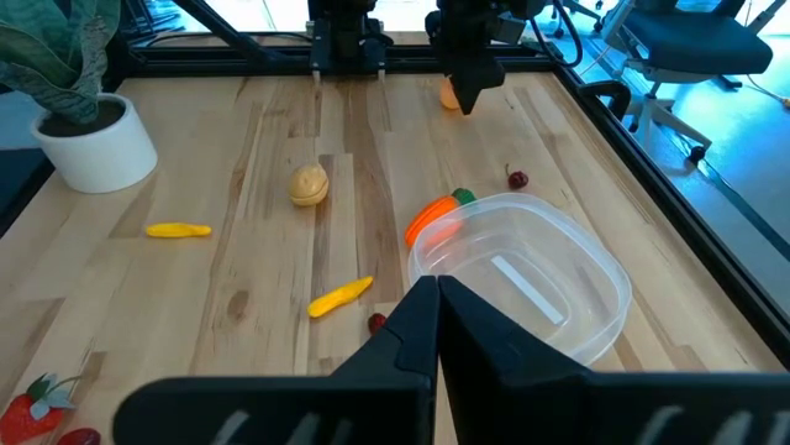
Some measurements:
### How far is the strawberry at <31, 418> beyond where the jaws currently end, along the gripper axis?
0.113 meters

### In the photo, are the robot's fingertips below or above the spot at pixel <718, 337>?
above

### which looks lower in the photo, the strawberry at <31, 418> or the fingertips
the strawberry at <31, 418>

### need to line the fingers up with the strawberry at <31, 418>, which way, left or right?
left

